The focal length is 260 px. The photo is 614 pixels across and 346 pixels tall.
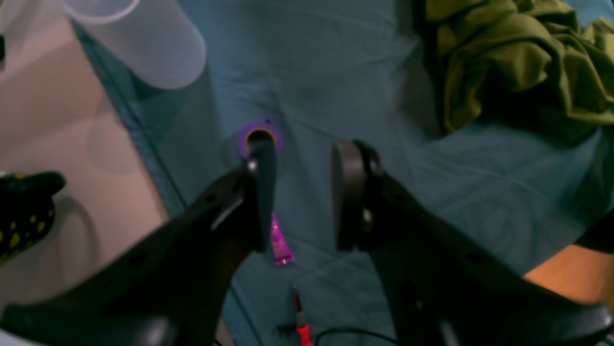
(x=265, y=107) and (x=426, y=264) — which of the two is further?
(x=265, y=107)

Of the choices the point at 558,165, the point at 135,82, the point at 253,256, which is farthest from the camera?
the point at 558,165

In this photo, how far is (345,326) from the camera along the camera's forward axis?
14.67 inches

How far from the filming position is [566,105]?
1.234ft

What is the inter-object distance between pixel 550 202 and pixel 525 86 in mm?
228

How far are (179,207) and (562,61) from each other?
0.52 metres

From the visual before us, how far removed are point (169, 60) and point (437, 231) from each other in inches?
10.23

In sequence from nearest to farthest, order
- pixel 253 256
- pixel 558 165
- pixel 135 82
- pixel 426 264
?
pixel 426 264 → pixel 135 82 → pixel 253 256 → pixel 558 165

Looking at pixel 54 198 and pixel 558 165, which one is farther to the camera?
pixel 558 165

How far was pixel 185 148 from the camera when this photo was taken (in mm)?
302

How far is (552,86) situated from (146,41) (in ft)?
1.61

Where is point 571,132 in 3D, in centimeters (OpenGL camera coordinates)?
(41.2, 6.8, -40.7)

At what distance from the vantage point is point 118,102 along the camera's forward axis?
0.28 metres

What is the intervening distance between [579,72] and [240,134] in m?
0.47

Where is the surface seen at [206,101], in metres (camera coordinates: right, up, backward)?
(-0.123, 0.085, -0.300)

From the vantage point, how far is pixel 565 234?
42.9cm

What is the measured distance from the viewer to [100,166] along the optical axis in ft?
0.94

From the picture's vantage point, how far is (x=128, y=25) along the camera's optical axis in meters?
0.17

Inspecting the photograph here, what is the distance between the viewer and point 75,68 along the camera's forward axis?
27.0 cm

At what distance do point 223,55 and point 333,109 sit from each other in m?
0.14

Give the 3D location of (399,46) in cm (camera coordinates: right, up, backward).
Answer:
(11.3, 16.8, -33.8)

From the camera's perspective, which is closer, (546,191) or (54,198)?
(54,198)

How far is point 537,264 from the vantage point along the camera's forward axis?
16.78 inches
